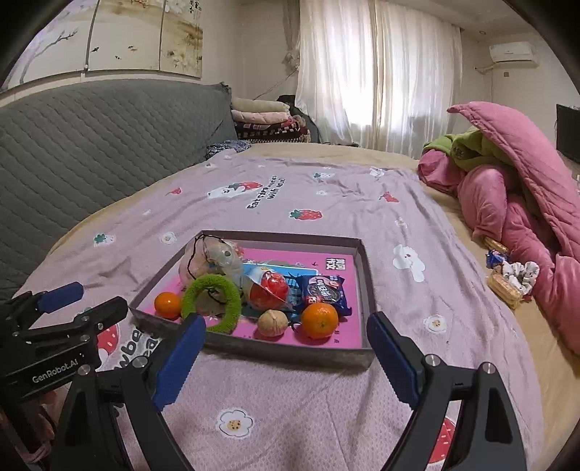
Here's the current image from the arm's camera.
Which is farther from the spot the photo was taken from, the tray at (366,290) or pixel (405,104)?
pixel (405,104)

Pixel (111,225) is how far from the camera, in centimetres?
About 48.7cm.

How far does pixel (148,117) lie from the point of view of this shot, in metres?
0.770m from the camera.

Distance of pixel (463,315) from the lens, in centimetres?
Approximately 24.4cm.

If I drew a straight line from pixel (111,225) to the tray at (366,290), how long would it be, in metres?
Best guess: 0.655m.

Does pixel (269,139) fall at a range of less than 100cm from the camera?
no

